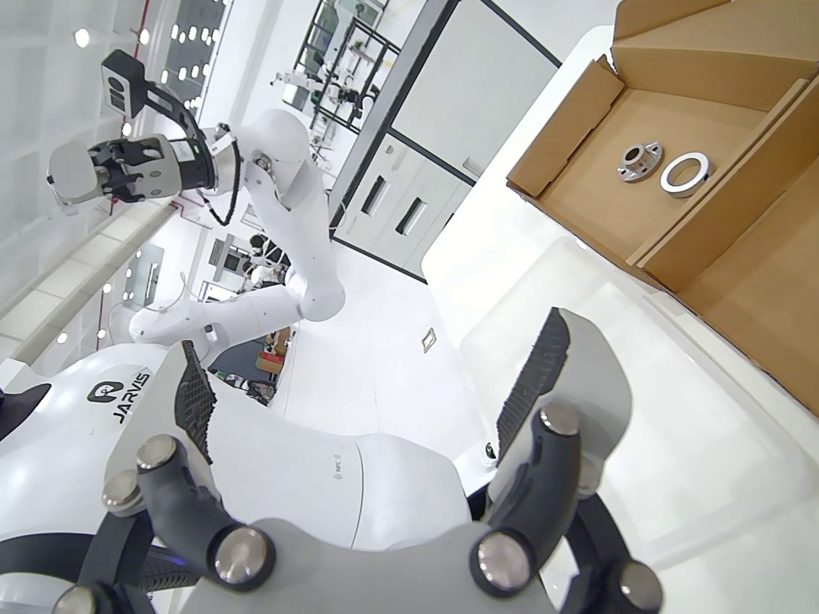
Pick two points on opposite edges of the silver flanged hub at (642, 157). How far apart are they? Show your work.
Physical span ≈ 6.0 cm
Opposite edges: (622, 178), (658, 142)
Span in the image = sqrt((658 - 622)^2 + (178 - 142)^2) = 51 px
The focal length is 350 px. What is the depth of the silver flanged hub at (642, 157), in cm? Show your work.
Distance from the camera = focal length * physical span / span in the image = 350 * 6.0 / 51 = 41.2 cm
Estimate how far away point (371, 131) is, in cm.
93.5
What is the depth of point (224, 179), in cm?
41.8
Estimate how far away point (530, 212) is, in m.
0.60
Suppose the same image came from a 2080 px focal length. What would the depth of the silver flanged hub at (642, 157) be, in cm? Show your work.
Distance from the camera = focal length * physical span / span in the image = 2080 * 6.0 / 51 = 244.7 cm
